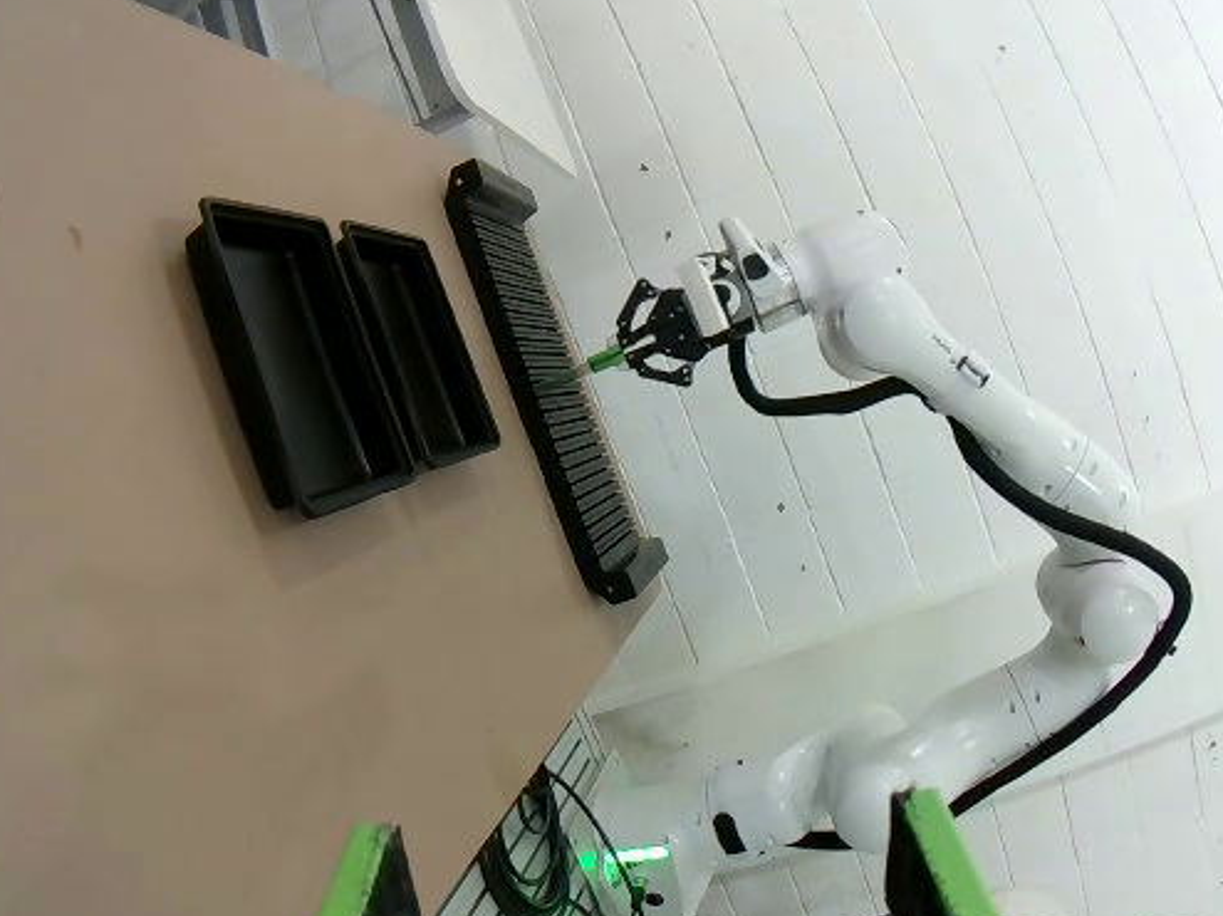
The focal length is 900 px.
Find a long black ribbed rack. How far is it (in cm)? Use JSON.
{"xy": [620, 560], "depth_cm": 92.9}
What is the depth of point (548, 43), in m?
1.96
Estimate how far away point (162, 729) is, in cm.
32.9
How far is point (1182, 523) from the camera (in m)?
1.91
